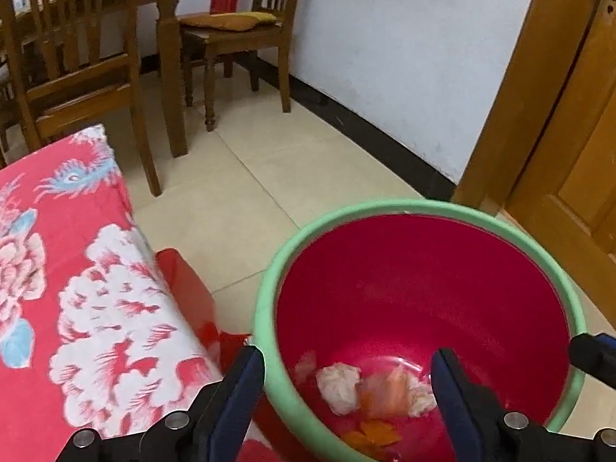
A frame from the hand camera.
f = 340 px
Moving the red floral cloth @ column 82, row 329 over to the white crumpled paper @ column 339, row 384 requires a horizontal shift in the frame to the right.
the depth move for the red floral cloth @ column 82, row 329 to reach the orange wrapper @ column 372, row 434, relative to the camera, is farther
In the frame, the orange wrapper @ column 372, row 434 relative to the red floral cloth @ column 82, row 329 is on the right.
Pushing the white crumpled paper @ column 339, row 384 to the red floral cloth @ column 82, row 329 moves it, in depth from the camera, closer
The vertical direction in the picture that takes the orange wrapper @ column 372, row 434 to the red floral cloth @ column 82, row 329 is up.
